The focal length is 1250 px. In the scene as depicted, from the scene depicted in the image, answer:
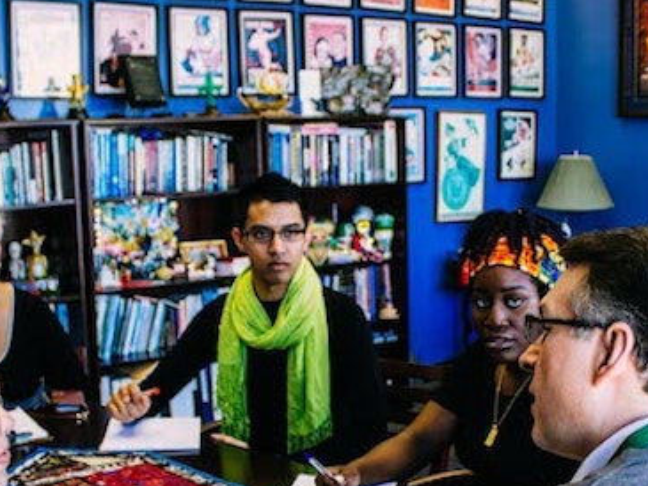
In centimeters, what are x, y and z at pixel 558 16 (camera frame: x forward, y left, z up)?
(740, -137, 131)

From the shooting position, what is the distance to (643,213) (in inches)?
276

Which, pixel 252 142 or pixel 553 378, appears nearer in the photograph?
pixel 553 378

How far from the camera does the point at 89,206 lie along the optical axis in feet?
16.5

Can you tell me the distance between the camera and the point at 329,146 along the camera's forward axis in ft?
19.7

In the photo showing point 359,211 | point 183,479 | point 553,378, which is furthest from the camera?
point 359,211

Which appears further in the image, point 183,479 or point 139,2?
point 139,2

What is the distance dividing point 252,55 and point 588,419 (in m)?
4.66

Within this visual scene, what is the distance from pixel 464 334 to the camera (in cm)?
700

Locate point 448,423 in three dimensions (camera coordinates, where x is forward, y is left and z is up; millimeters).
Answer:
(2872, -288, -418)

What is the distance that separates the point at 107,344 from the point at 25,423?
203 centimetres

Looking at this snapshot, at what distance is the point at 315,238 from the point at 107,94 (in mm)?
1225

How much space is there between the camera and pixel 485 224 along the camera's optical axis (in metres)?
2.98

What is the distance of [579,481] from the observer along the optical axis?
1321 mm

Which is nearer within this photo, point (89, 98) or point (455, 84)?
point (89, 98)

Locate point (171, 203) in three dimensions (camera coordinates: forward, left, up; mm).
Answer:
(5476, 670, 174)

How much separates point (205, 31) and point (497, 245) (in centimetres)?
316

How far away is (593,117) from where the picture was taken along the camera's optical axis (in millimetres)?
7255

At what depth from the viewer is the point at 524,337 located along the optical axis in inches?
108

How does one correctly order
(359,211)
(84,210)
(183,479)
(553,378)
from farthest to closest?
(359,211) > (84,210) > (183,479) > (553,378)

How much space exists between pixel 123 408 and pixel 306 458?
20.9 inches

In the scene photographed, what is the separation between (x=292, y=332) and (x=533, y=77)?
4.29 m

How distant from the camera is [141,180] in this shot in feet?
17.3
